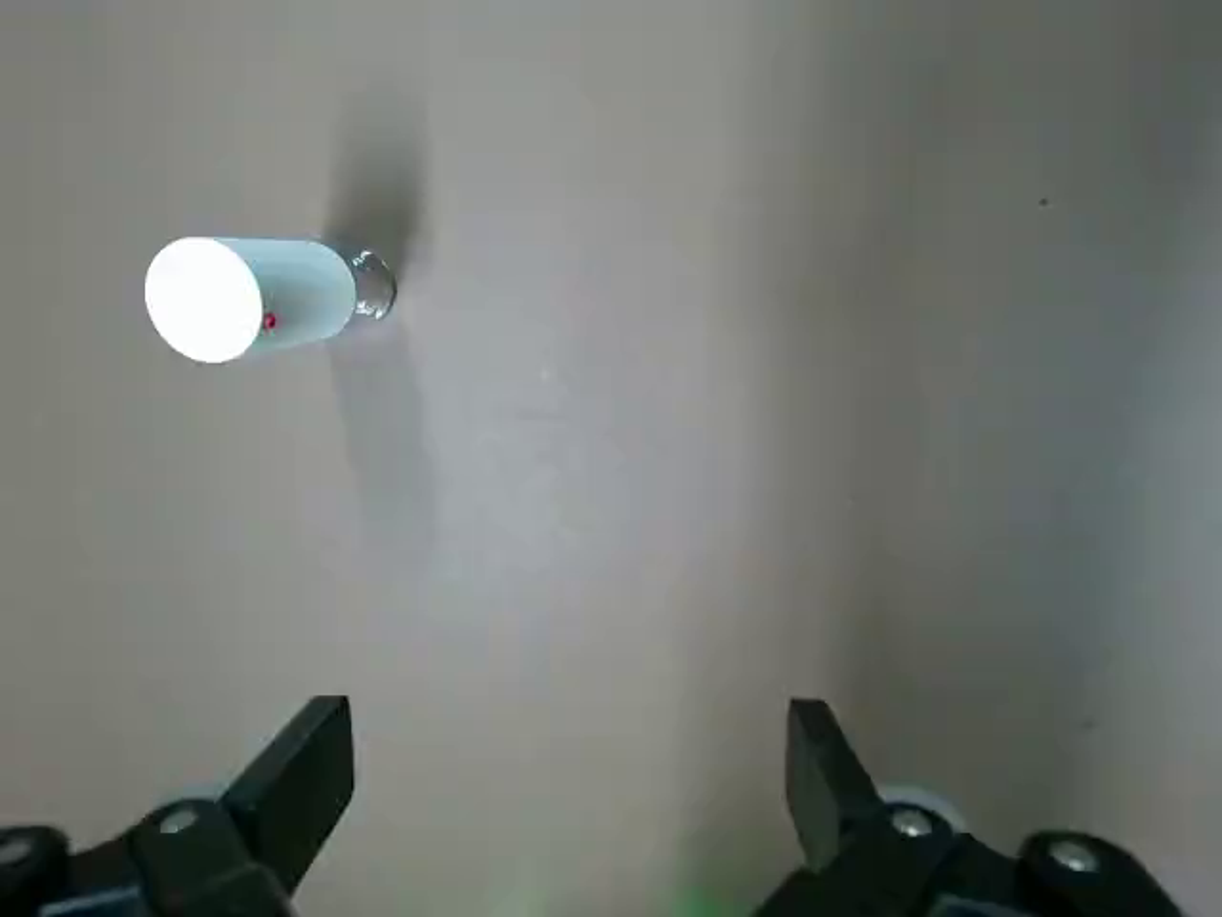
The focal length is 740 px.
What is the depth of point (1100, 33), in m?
0.448
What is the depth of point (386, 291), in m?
0.507
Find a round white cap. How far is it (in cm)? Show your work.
Position in the image: (201, 291)
Endpoints: (158, 254), (248, 344)
Span in the image = sqrt((248 - 158)**2 + (344 - 254)**2) = 127 px
Real span ~ 5.8 cm
Distance from the camera = focal length * real span / span in the image = 740 * 5.8 / 127 = 33.8 cm
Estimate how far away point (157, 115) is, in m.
0.497
